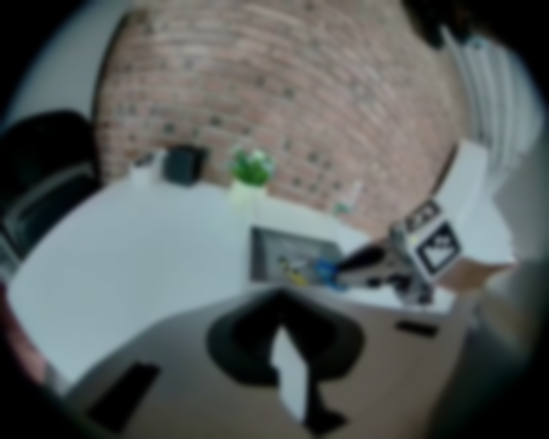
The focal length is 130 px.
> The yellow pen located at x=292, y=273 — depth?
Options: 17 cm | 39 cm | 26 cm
26 cm
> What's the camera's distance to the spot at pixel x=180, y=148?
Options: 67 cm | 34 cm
34 cm
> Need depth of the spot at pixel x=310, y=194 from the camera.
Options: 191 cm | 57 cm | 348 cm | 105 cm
57 cm
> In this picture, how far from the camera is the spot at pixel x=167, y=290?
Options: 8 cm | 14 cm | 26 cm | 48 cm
14 cm
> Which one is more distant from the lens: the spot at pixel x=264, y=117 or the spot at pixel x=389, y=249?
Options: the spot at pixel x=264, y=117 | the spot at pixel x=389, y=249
the spot at pixel x=264, y=117
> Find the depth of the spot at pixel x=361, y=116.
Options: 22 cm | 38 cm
38 cm
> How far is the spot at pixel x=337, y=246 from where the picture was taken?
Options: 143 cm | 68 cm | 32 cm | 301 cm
32 cm
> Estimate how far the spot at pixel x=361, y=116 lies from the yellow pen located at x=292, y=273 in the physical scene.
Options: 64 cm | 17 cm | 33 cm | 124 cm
64 cm
